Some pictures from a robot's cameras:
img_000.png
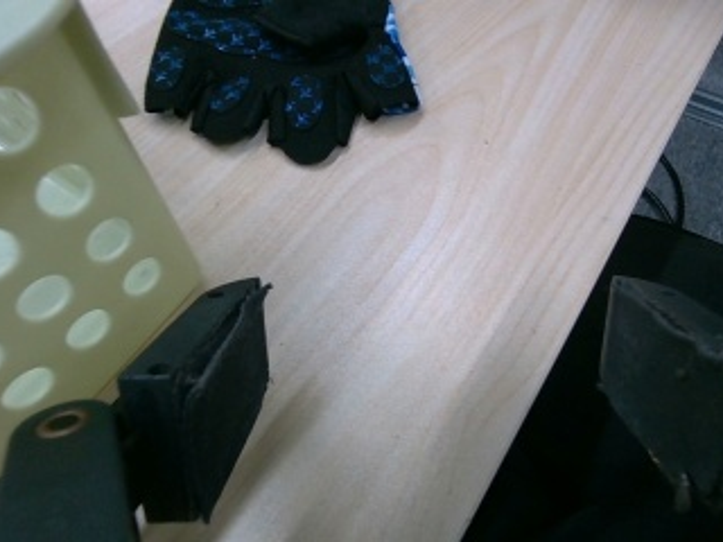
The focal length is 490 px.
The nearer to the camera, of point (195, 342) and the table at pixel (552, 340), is point (195, 342).
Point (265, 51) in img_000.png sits 17.5 cm from the camera.
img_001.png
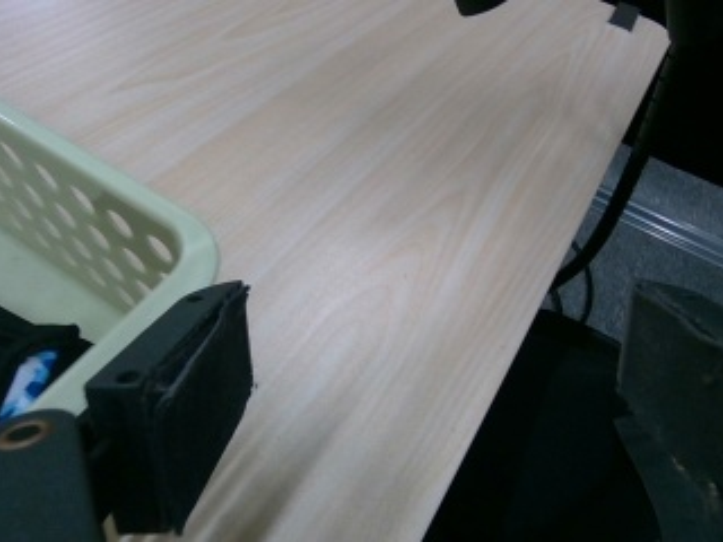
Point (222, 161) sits 25.9 cm from the camera.
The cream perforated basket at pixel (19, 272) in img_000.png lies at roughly 8.6 cm from the camera.
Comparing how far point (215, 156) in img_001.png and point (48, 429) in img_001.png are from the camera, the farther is point (215, 156) in img_001.png.
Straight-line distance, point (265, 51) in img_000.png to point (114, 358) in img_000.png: 11.5 cm.
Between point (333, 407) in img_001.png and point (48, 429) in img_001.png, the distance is 13.1 cm.
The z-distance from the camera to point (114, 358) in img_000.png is 12.0 cm.
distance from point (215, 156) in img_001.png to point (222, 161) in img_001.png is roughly 0.5 cm
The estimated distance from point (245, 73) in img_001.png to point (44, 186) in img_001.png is 17.9 cm.
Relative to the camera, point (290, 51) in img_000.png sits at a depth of 17.4 cm.
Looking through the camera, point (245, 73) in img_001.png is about 30.6 cm away.
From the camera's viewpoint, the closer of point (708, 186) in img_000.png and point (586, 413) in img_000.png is point (586, 413) in img_000.png.
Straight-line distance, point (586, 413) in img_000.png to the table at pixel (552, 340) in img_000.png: 14.0 cm.
